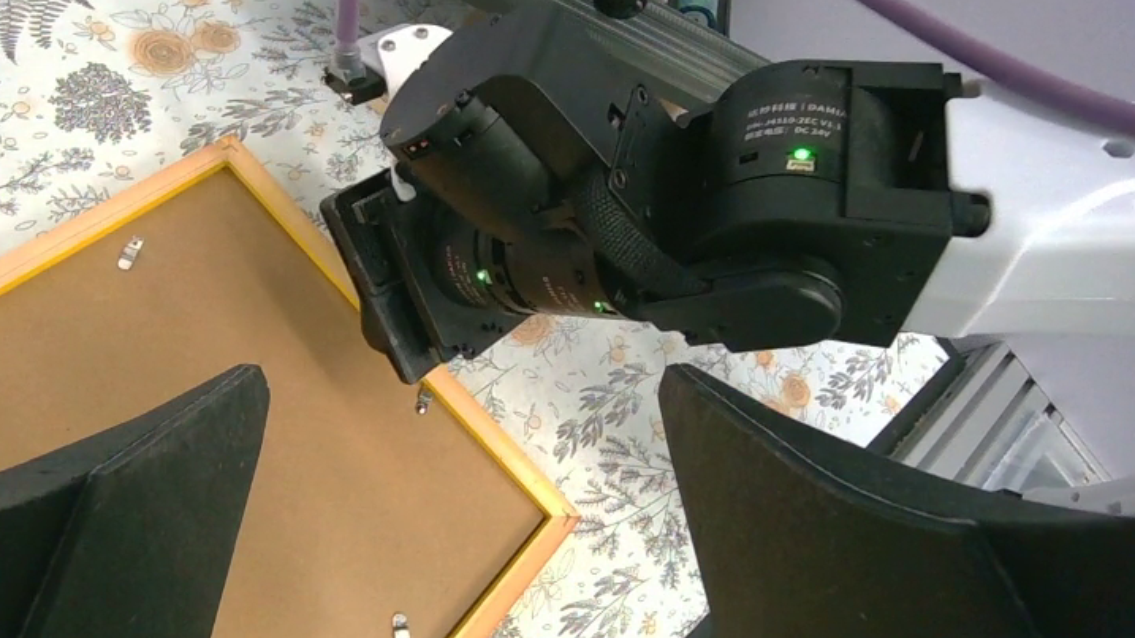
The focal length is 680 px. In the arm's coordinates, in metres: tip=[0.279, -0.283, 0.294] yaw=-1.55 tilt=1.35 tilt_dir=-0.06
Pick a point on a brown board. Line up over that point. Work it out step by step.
Brown board: at (410, 523)
Spot straight below the gripper: (298, 523)
Error right in the image ≈ 0.065 m
Error up in the image ≈ 0.003 m
Image right, in the arm's axes = (cos(yaw), sin(yaw)) = (cos(-1.55), sin(-1.55)) = (0.021, -1.000)
Image up, in the arm's axes = (-sin(yaw), cos(yaw)) = (1.000, 0.021)
Move = error right · image right + error up · image up = 0.065 · (0.021, -1.000) + 0.003 · (1.000, 0.021) = (0.004, -0.065) m
Target = tip + move = (0.279, -0.283) + (0.004, -0.065) = (0.283, -0.348) m
Distance to move = √(0.004² + (-0.065)²) = 0.065 m
Lined up before the move (within 0.02 m)? 0.065 ≥ 0.02, so no
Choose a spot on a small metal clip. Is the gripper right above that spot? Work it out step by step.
Small metal clip: at (135, 243)
Spot straight below the gripper: (298, 523)
Error right in the image ≈ -0.118 m
Error up in the image ≈ 0.156 m
Image right, in the arm's axes = (cos(yaw), sin(yaw)) = (cos(-1.55), sin(-1.55)) = (0.021, -1.000)
Image up, in the arm's axes = (-sin(yaw), cos(yaw)) = (1.000, 0.021)
Move = error right · image right + error up · image up = -0.118 · (0.021, -1.000) + 0.156 · (1.000, 0.021) = (0.154, 0.121) m
Target = tip + move = (0.279, -0.283) + (0.154, 0.121) = (0.433, -0.162) m
Distance to move = √(0.154² + 0.121²) = 0.196 m
Lined up (within 0.02 m)? 0.196 ≥ 0.02, so no
